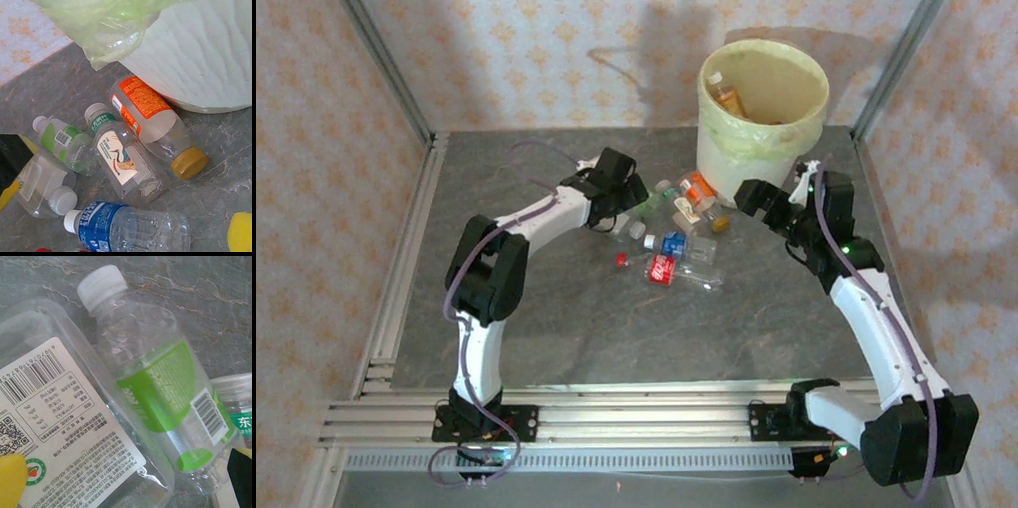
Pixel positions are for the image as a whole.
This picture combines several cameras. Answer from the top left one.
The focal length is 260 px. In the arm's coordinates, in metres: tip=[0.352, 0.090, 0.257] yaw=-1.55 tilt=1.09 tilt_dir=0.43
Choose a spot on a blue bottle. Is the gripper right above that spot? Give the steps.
Blue bottle: pixel (124, 229)
Where the gripper would land: (248, 251)
Offset right in the picture ≈ -0.104 m
Offset up in the picture ≈ 0.023 m
Picture right, in the arm's axes = (cos(yaw), sin(yaw)) = (cos(-1.55), sin(-1.55)) = (0.021, -1.000)
Picture up, in the arm's axes = (-sin(yaw), cos(yaw)) = (1.000, 0.021)
Move = offset right × picture right + offset up × picture up = -0.104 × (0.021, -1.000) + 0.023 × (1.000, 0.021) = (0.021, 0.104) m
New position = tip + move = (0.352, 0.090) + (0.021, 0.104) = (0.373, 0.194) m
Length of the move = √(0.021² + 0.104²) = 0.106 m
Lined up (within 0.02 m)? 0.106 ≥ 0.02, so no
